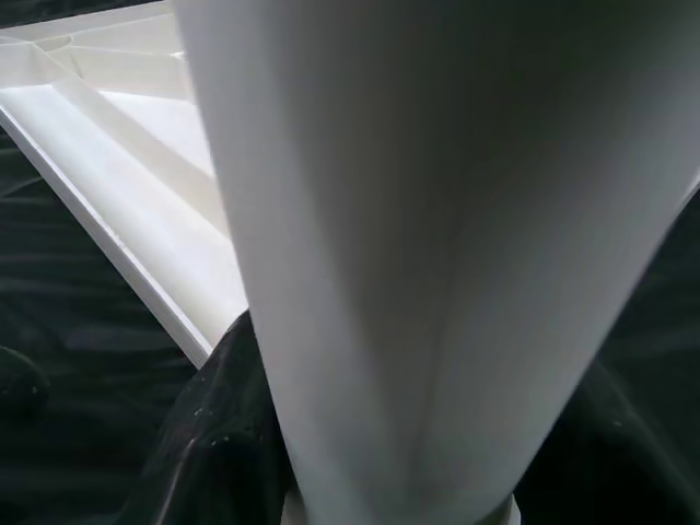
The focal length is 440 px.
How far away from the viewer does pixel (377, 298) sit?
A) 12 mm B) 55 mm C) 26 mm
B
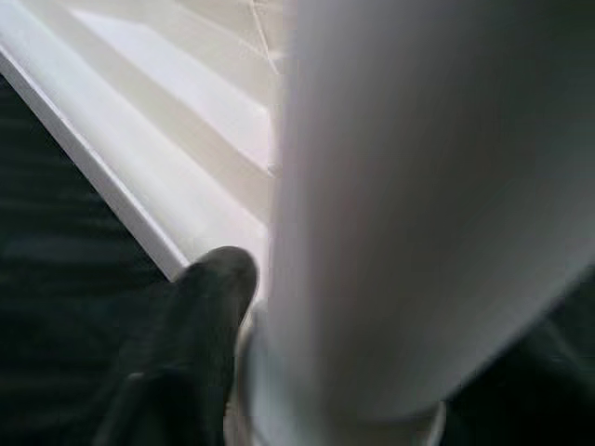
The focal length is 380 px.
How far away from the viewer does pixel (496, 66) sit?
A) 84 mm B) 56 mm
A
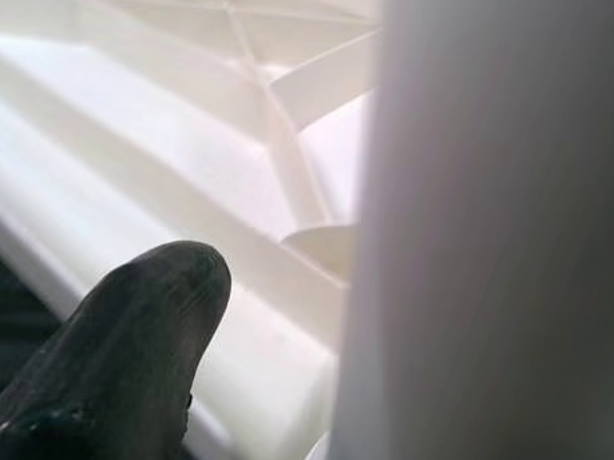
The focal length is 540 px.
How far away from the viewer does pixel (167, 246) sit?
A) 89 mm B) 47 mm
A
